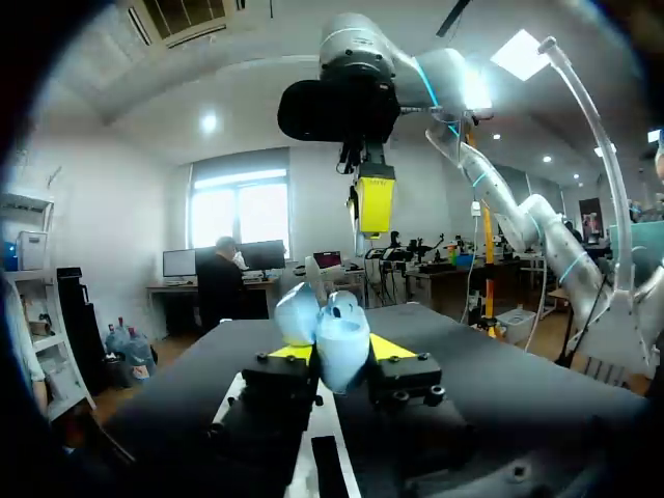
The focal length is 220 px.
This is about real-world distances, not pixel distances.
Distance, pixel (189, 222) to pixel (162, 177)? 0.84 meters
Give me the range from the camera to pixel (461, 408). 0.19 meters
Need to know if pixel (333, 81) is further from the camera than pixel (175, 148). No
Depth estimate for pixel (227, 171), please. 2.70 meters
